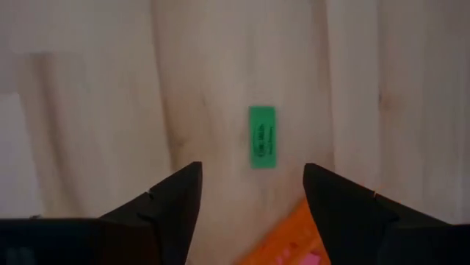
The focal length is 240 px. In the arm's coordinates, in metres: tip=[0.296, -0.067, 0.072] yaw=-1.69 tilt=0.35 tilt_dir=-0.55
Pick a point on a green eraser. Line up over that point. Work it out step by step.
Green eraser: pixel (262, 138)
Going straight down, the gripper lands at: (233, 154)
Error right in the image ≈ 0.024 m
Error up in the image ≈ 0.014 m
Image right, in the arm's axes = (cos(yaw), sin(yaw)) = (cos(-1.69), sin(-1.69)) = (-0.119, -0.993)
Image up, in the arm's axes = (-sin(yaw), cos(yaw)) = (0.993, -0.119)
Move = error right × image right + error up × image up = 0.024 × (-0.119, -0.993) + 0.014 × (0.993, -0.119) = (0.011, -0.025) m
New position = tip + move = (0.296, -0.067) + (0.011, -0.025) = (0.307, -0.092) m
Length of the move = √(0.011² + (-0.025)²) = 0.027 m
Lined up before the move (within 0.02 m)? 0.027 ≥ 0.02, so no
